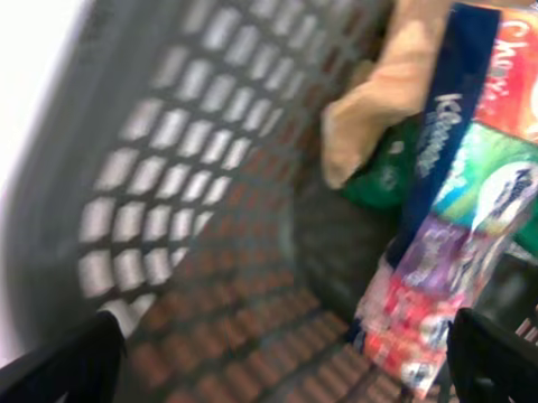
[INFO] lateral and vertical end effector move to the tan package (cm; positive means right and down): (7.0, -2.1)
[INFO] lateral and vertical end effector move to the long Kleenex tissue pack (cm; count right and down as positive): (10.5, -5.8)
[INFO] remaining stroke from the jaw tips to the tan package (cm): 21.1
[INFO] forward reach from fingertips to the long Kleenex tissue pack (cm): 9.9
